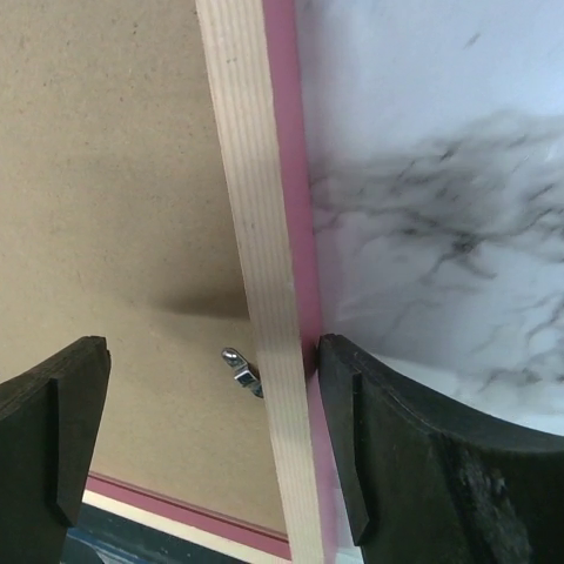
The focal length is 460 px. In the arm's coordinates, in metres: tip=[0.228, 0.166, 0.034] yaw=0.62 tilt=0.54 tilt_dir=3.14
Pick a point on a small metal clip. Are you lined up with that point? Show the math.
Small metal clip: pixel (244, 373)
Spot straight below the gripper: (235, 316)
Offset right in the image: about 0.004 m
Offset up in the image: about -0.024 m
Image right, in the arm's axes = (cos(yaw), sin(yaw)) = (cos(0.62), sin(0.62)) = (0.814, 0.581)
Image up, in the arm's axes = (-sin(yaw), cos(yaw)) = (-0.581, 0.814)
Move = offset right * image right + offset up * image up = 0.004 * (0.814, 0.581) + (-0.024) * (-0.581, 0.814) = (0.017, -0.017) m
New position = tip + move = (0.228, 0.166) + (0.017, -0.017) = (0.245, 0.149) m
Distance to move = sqrt(0.017^2 + (-0.017)^2) = 0.024 m
Lined up (within 0.02 m)? 0.024 >= 0.02, so no
